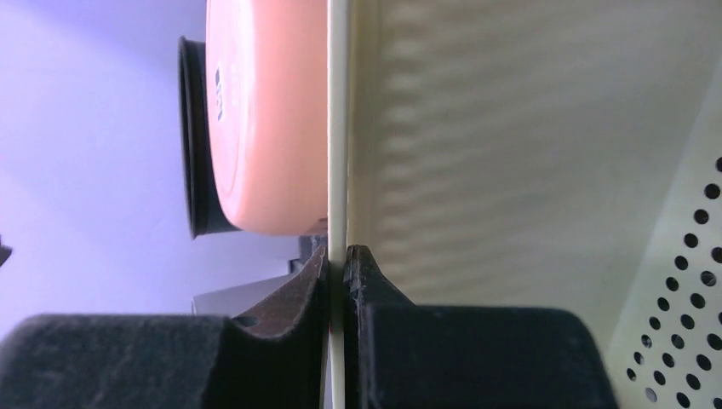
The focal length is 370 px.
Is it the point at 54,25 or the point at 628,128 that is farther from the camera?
the point at 54,25

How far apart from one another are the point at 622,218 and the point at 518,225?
0.234 feet

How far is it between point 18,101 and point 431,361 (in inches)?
37.95

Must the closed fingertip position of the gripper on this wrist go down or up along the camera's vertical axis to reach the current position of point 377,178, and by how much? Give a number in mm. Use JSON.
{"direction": "up", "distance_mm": 31}

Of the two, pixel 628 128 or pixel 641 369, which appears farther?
pixel 641 369

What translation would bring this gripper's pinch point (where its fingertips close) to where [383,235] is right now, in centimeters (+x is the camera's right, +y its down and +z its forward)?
(1.9, -0.3, 3.9)

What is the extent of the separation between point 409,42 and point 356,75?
0.03 metres

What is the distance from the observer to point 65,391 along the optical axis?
29mm

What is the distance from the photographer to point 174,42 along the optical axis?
2.613ft

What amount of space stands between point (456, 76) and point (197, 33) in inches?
32.64

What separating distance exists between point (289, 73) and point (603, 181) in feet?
0.59

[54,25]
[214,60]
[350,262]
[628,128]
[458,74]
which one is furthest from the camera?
[54,25]

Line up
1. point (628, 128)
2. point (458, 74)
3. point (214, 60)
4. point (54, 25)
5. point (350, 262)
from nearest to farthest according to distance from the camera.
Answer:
point (350, 262)
point (458, 74)
point (628, 128)
point (214, 60)
point (54, 25)

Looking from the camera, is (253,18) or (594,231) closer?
(253,18)

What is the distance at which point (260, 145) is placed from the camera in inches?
7.45

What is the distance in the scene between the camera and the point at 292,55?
0.556 ft

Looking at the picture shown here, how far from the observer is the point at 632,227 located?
0.740 feet

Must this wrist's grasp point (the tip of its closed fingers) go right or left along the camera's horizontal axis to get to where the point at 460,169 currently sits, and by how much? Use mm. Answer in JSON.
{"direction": "right", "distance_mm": 58}

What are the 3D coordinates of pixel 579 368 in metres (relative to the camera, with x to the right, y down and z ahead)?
(0.018, 0.013, 0.031)

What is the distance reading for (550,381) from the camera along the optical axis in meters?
0.03

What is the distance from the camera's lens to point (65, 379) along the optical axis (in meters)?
0.03

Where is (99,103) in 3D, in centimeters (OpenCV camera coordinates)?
(-54.1, -21.6, 75.4)

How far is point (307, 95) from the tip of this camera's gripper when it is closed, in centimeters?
7.8

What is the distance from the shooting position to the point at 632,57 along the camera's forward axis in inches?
7.19

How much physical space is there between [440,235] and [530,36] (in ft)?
0.34

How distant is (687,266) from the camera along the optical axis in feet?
0.74

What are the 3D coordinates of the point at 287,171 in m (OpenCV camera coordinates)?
(-0.039, -0.019, 0.196)
